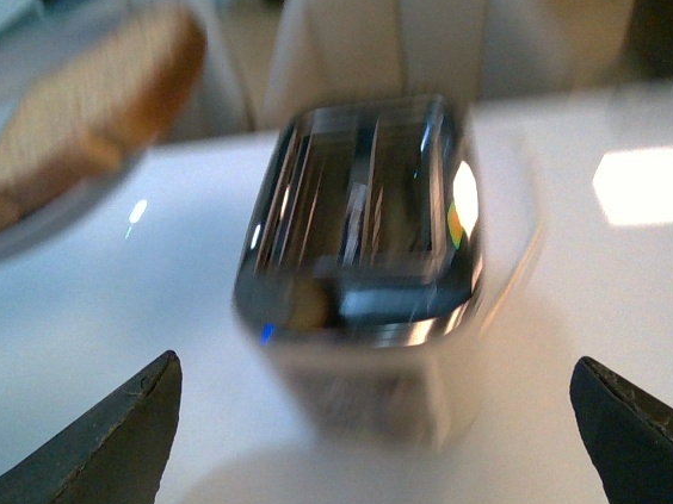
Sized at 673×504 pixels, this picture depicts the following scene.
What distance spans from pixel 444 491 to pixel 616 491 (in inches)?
10.46

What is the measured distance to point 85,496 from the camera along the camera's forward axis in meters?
0.067

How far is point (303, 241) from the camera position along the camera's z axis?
25.6 centimetres

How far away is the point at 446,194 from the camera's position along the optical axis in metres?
0.235

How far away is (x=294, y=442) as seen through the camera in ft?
1.224

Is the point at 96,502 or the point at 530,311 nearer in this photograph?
the point at 96,502

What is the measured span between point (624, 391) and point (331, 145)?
21.6 centimetres

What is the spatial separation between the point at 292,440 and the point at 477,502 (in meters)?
0.145

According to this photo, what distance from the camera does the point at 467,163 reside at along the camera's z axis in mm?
248

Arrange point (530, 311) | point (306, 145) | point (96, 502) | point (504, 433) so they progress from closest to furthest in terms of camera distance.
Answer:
point (96, 502)
point (306, 145)
point (504, 433)
point (530, 311)

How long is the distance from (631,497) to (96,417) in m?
0.093

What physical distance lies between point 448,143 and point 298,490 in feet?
0.903

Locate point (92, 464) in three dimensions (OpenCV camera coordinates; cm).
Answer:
(-3.6, 3.1, 6.8)

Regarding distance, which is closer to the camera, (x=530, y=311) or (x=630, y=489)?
(x=630, y=489)

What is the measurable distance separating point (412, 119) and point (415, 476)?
0.243 m

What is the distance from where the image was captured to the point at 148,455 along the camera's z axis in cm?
8.5

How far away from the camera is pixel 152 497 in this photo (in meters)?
0.087

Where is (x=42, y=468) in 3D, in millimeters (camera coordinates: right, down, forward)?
(-42, 31, 66)

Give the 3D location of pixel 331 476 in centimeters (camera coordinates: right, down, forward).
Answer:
(-0.4, 16.9, 35.1)

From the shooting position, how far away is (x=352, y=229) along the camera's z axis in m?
0.246

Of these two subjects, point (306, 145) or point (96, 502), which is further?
point (306, 145)

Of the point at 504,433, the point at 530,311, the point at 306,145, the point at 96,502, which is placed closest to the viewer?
the point at 96,502

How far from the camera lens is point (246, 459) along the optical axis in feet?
1.250
